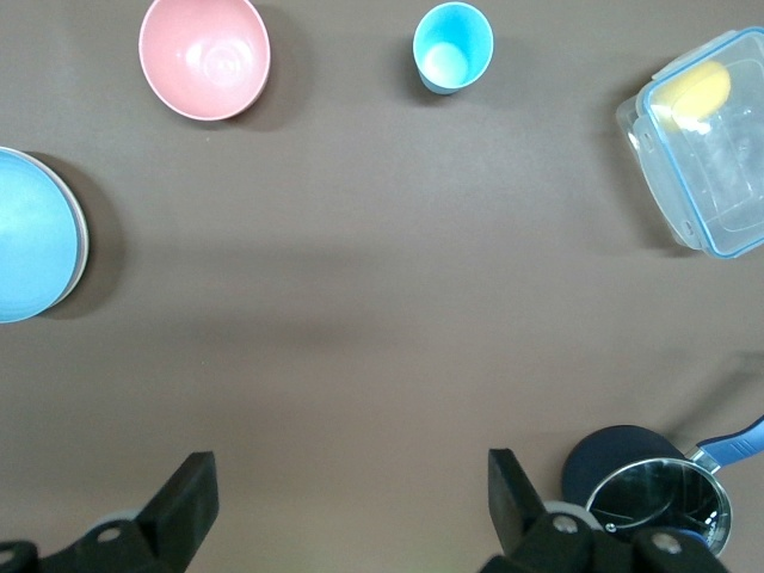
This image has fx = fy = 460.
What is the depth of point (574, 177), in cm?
53.7
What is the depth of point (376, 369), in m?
0.588
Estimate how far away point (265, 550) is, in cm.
64.4
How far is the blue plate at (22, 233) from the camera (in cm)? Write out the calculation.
Real size ~ 16.8 cm
Edges: (44, 165), (44, 310)
Apparent size = 310 - 165 = 145 px
Depth = focal length * real size / apparent size = 460 * 16.8 / 145 = 53.3 cm
